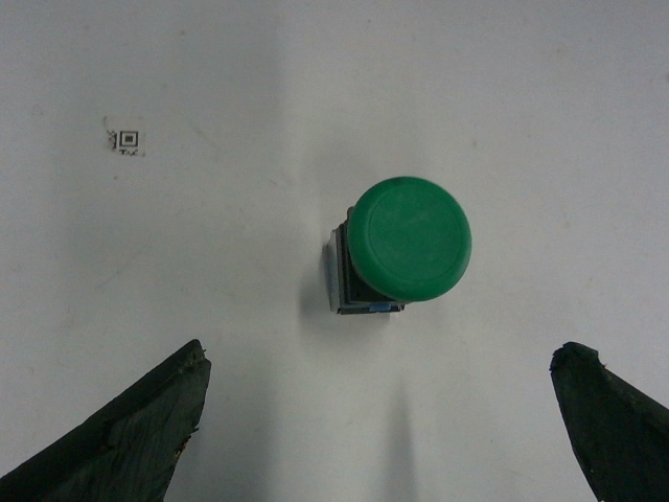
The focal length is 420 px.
* **end effector to the green button at <407, 237> axial (centimeters):** 2.9
* **the green button at <407, 237> sideways distance from gripper (centimeters; count right as positive):** +0.9
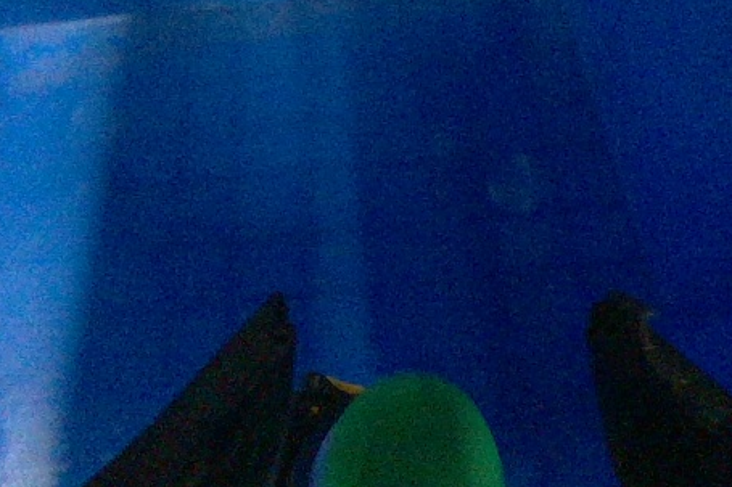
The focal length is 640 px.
* **the small green-capped push-button at <406, 471> sideways distance from gripper (centimeters; count right as positive):** -0.5
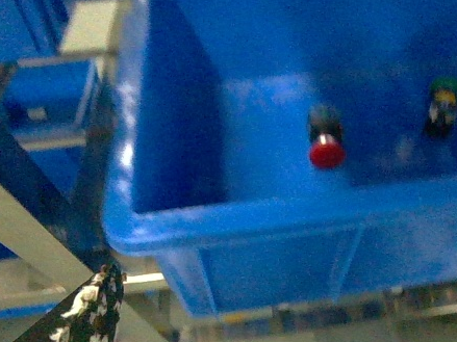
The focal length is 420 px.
* **the red-capped button at <325, 146> sideways distance from gripper (centimeters; use signs: + is right):** +6.2
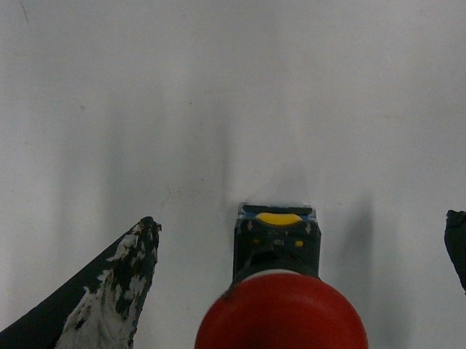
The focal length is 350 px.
* **the red button at <280, 319> sideways distance from gripper (centimeters; count right as positive):** -0.8
